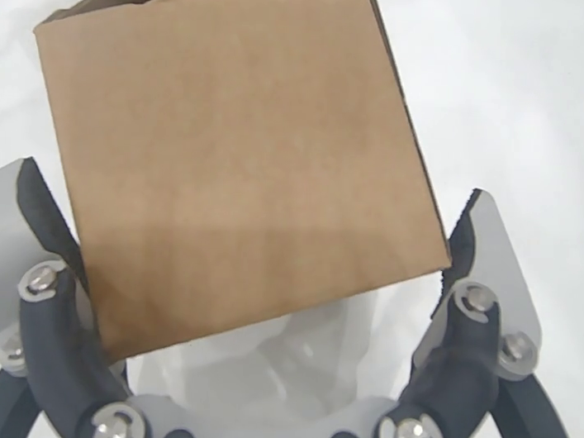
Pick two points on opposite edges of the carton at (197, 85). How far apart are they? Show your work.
True span ~ 8.3 cm
Opposite edges: (54, 125), (384, 35)
Apparent span = sqrt((384 - 54)**2 + (125 - 35)**2) = 342 px
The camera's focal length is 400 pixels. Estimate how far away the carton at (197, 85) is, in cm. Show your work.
Distance = focal length * true span / apparent span = 400 * 8.3 / 342 = 9.7 cm
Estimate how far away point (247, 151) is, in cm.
9.3
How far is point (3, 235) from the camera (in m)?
0.09
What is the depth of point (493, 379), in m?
0.07
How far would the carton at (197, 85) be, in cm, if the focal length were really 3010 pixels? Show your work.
Distance = focal length * true span / apparent span = 3010 * 8.3 / 342 = 73.0 cm
